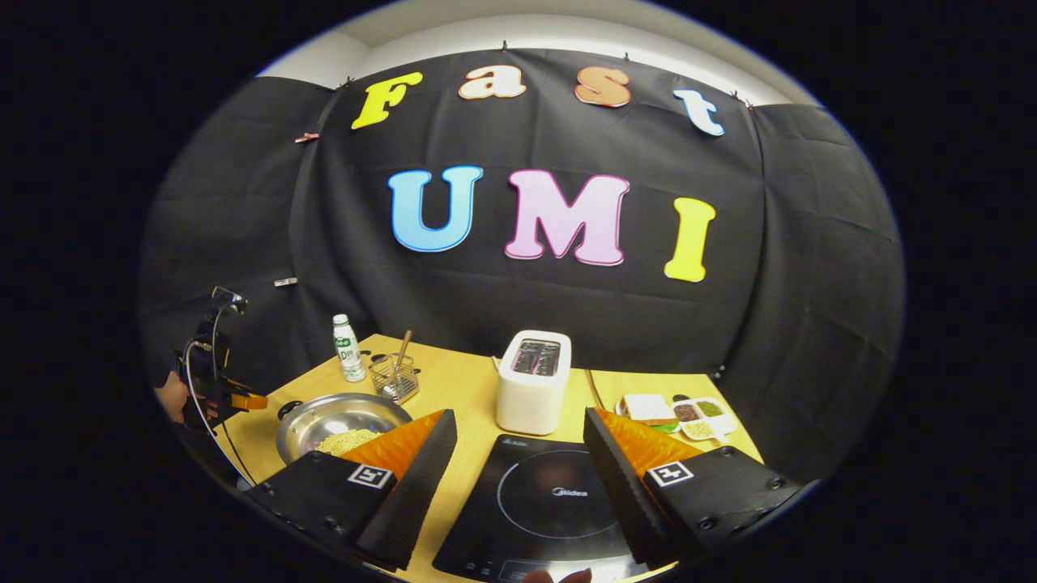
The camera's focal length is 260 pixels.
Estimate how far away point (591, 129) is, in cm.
71.2
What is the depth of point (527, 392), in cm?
44.3
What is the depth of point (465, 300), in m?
0.90
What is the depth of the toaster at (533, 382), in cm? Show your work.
Actual span ≈ 12.2 cm
Edge pixels: (499, 378), (567, 386)
Span in pixels = sqrt((567 - 499)^2 + (386 - 378)^2) = 68 px
Depth = focal length * actual span / span in pixels = 260 * 12.2 / 68 = 46.6 cm
